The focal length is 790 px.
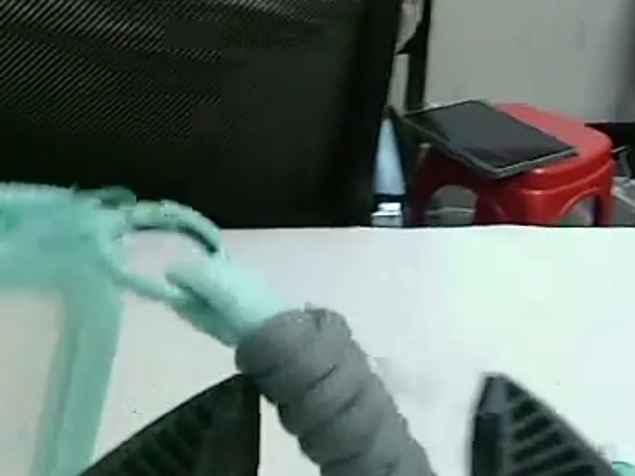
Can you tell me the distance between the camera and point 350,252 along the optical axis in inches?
19.63

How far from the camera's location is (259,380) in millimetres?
127

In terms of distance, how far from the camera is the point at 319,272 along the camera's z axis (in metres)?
0.48

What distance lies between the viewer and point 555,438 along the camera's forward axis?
11.1 centimetres

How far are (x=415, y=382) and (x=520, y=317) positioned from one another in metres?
0.09

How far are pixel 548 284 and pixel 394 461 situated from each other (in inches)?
14.90

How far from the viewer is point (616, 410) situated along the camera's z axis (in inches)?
15.23

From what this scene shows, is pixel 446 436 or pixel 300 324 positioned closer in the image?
pixel 300 324

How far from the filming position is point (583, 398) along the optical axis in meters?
0.39

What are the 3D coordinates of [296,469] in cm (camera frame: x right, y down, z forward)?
(-0.9, 10.5, 35.2)

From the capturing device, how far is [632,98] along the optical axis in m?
2.22

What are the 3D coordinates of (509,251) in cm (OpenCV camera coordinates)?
(12.3, 0.8, 50.5)

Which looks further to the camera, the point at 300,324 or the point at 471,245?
the point at 471,245

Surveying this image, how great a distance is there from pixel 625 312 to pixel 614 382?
0.214ft

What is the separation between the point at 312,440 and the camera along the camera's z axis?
12.3cm

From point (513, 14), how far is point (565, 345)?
181.2cm

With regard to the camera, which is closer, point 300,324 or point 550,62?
point 300,324
